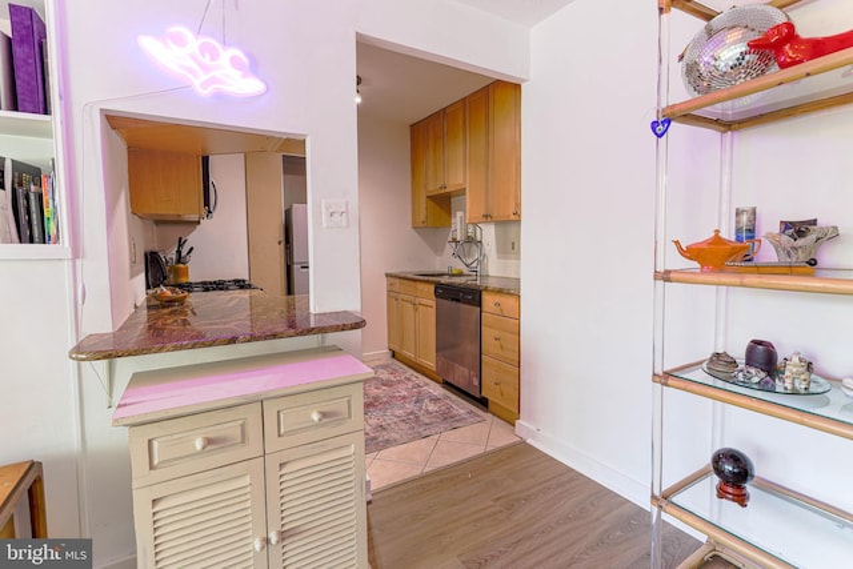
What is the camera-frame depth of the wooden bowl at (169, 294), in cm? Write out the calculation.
Opposite edges: (148, 294), (189, 297)
True size across the view ≈ 19.6 cm
Apparent size = √((189 − 148)² + (297 − 294)²) = 41 px
Focal length ≈ 390 px
Depth = focal length × true size ÷ apparent size = 390 × 19.6 ÷ 41 = 186.4 cm
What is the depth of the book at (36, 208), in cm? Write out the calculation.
Opposite edges: (33, 181), (37, 243)
True size across the view ≈ 20.5 cm
Apparent size = √((37 − 33)² + (243 − 181)²) = 62 px
Depth = focal length × true size ÷ apparent size = 390 × 20.5 ÷ 62 = 129.0 cm
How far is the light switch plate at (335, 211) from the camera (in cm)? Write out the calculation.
Opposite edges: (335, 198), (335, 228)
True size across the view ≈ 13.3 cm
Apparent size = 228 − 198 = 30 px
Depth = focal length × true size ÷ apparent size = 390 × 13.3 ÷ 30 = 172.9 cm
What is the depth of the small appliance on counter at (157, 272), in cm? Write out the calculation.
Opposite edges: (151, 250), (154, 288)
True size across the view ≈ 21.9 cm
Apparent size = √((154 − 151)² + (288 − 250)²) = 38 px
Depth = focal length × true size ÷ apparent size = 390 × 21.9 ÷ 38 = 224.8 cm
